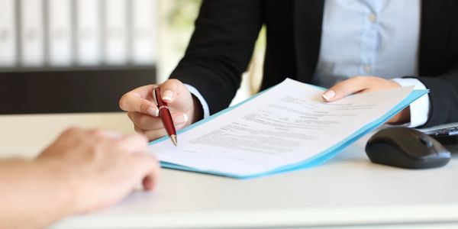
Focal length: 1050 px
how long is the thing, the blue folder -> 0.3 m
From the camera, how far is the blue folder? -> 1.2 m
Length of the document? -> 0.3 m
